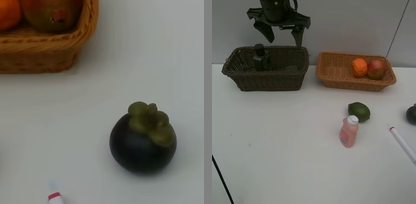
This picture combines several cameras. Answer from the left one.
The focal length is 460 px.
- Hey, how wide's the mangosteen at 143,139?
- Close to 2.3 in.
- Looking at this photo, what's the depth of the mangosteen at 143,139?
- It's about 15.8 in away.
